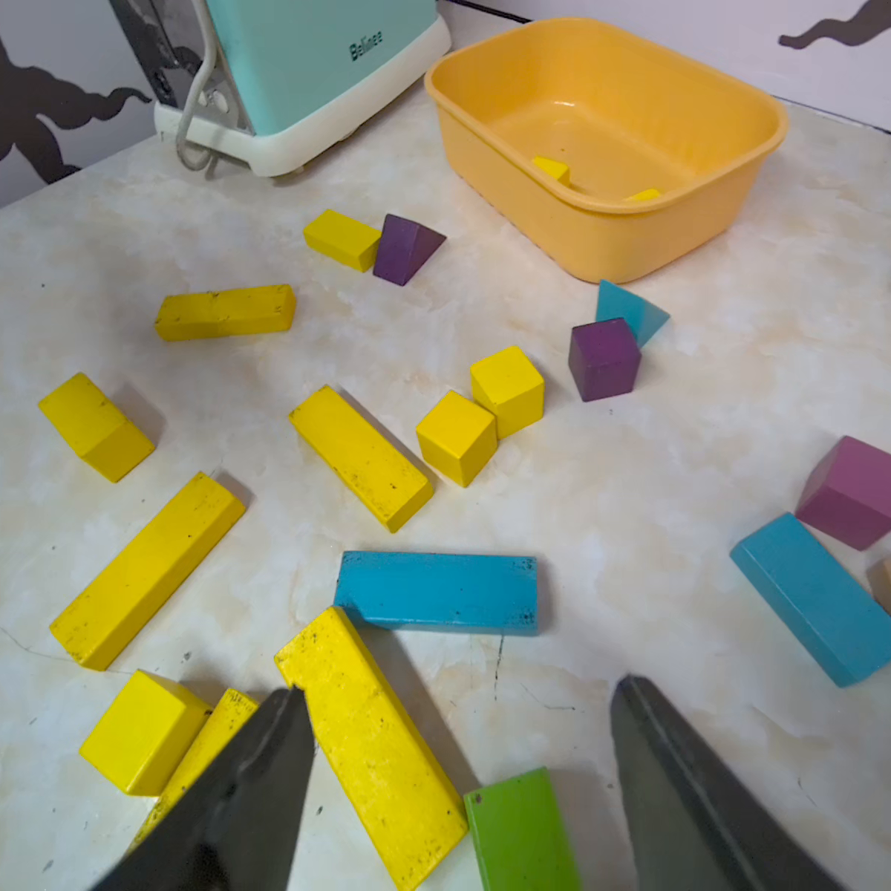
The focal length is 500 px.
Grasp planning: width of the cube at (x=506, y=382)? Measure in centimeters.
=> 3.5 cm
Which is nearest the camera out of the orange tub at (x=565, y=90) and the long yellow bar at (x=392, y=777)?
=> the long yellow bar
